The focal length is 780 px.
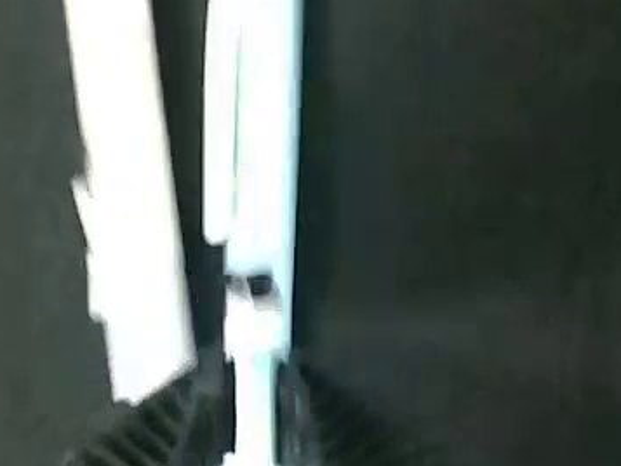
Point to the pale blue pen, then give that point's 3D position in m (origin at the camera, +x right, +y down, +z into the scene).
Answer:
[258,119], at (-0.008, -0.018, 0.123)

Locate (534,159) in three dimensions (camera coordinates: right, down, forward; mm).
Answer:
(36, -12, 127)

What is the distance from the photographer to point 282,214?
5.03 inches

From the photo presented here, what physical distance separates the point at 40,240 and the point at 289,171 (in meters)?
0.046

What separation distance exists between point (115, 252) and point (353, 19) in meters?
0.054

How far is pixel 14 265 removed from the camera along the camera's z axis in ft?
0.452

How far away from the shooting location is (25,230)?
136mm

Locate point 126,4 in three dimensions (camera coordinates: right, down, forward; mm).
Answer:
(-28, -34, 121)

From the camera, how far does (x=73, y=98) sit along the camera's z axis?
130 millimetres

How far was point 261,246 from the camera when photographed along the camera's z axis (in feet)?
0.422

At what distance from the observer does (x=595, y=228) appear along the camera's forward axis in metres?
0.129

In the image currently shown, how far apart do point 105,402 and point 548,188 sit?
3.41 inches

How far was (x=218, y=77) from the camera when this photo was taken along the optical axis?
0.125m

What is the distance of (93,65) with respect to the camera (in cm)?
12.3

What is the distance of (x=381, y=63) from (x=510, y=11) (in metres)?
0.021
